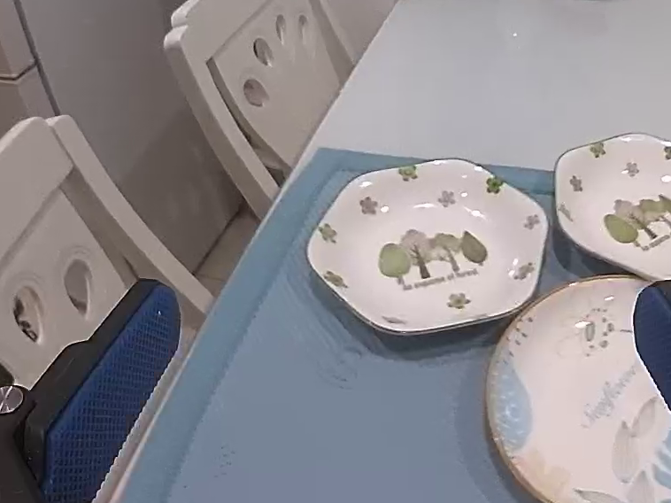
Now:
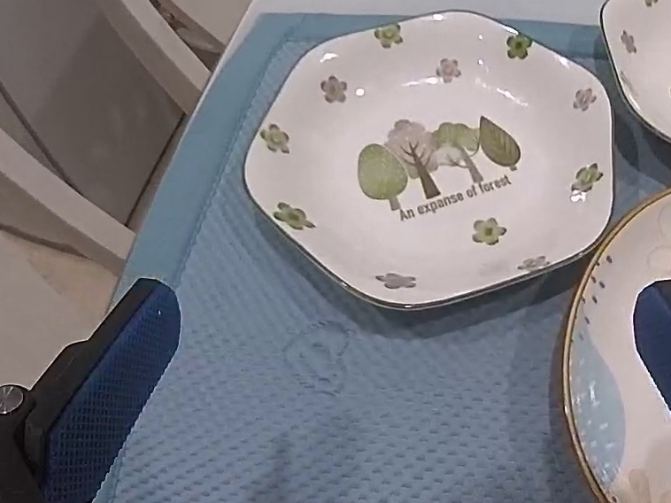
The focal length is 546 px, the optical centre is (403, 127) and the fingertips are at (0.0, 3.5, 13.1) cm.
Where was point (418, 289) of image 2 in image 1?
[409, 325]
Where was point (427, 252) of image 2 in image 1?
[417, 309]
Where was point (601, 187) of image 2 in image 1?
[532, 276]
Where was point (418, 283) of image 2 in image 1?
[409, 323]
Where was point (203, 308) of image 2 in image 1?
[267, 332]
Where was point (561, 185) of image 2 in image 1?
[507, 274]
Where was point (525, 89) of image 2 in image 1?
[494, 214]
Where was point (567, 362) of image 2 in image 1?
[491, 373]
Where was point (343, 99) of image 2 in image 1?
[373, 212]
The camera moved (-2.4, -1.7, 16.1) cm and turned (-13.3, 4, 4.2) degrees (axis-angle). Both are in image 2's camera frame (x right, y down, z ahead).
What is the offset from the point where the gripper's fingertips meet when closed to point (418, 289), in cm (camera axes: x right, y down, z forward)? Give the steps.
Same point in image 1: (409, 325)
Lens distortion: too large to triangulate
Estimated depth: about 22.4 cm
Right of the camera: about 0.6 cm
Down from the camera: about 6.9 cm
Offset = (right, down, depth) - fingertips = (0.6, 6.9, 22.4) - (0.0, 3.5, 13.1) = (0.6, 3.4, 9.3) cm
Would the fingertips close on that exact spot? no
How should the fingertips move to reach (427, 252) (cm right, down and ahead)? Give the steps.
Same point in image 1: (417, 309)
Lens distortion: too large to triangulate
Estimated depth: about 25.9 cm
Right of the camera: about 1.1 cm
Down from the camera: about 6.1 cm
Offset = (right, down, depth) - fingertips = (1.1, 6.1, 25.9) - (0.0, 3.5, 13.1) = (1.1, 2.6, 12.8) cm
Would the fingertips close on that exact spot? no
